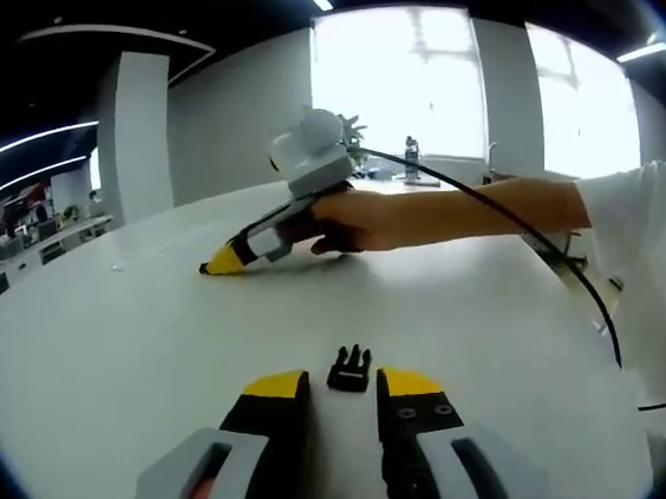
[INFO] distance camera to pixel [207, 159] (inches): 108
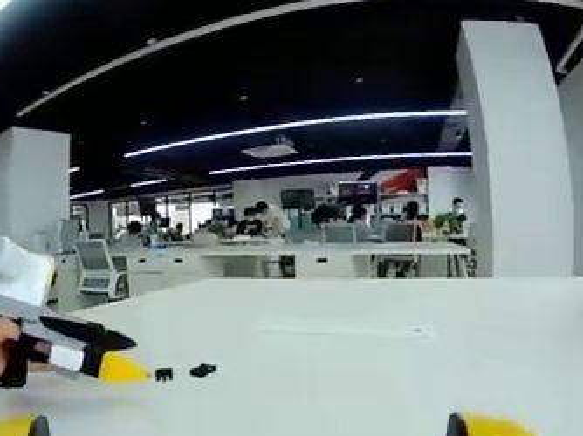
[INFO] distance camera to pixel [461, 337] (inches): 19
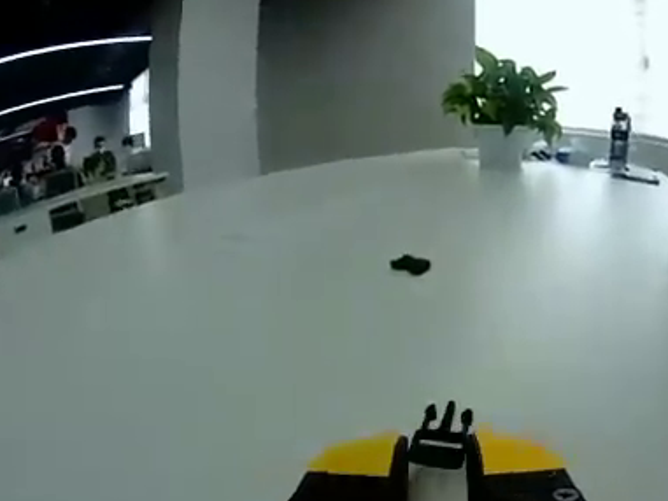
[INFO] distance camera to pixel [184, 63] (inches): 90
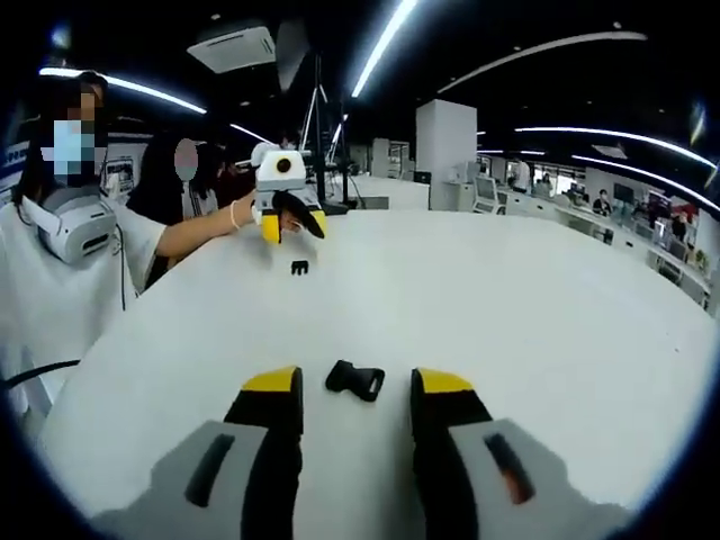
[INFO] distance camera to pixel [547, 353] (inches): 5
